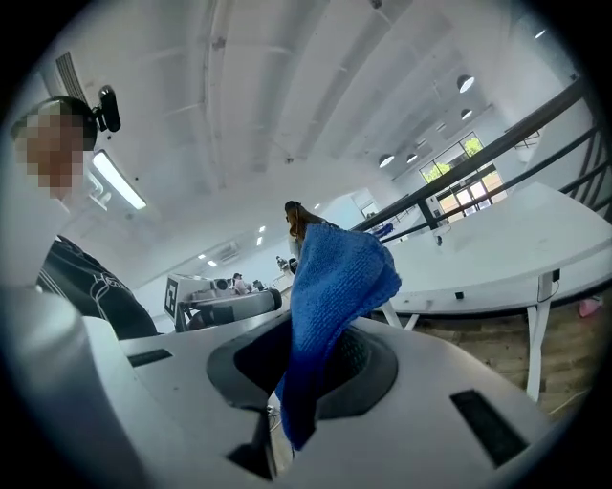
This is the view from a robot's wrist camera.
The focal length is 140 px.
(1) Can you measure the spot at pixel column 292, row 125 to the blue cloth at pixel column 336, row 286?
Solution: 3.68 m
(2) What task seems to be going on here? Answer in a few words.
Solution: Handling a cloth
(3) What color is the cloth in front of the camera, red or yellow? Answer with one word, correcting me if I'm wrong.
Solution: Blue
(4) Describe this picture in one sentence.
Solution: A fisheye view of a bright indoor space with a white ceiling shows a blue cloth hanging in front of the camera, a person with a blurred face on the left, and a white table and dark railing on the right.
